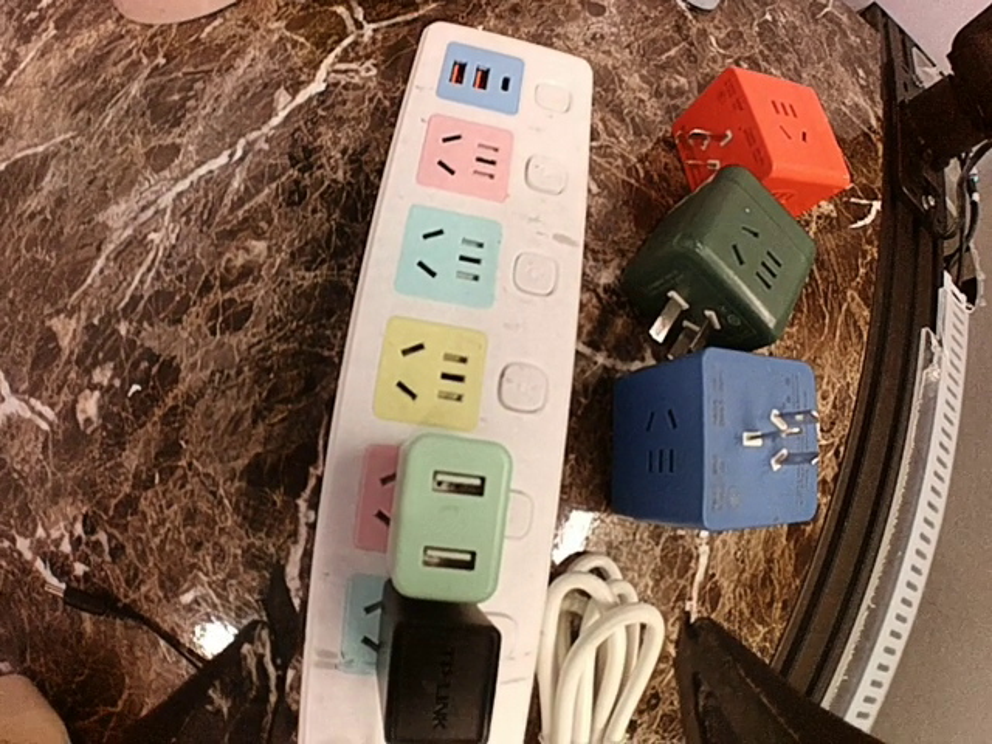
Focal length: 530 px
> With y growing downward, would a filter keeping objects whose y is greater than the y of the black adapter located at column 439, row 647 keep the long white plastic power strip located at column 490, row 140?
No.
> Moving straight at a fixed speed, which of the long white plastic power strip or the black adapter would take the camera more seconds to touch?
The long white plastic power strip.
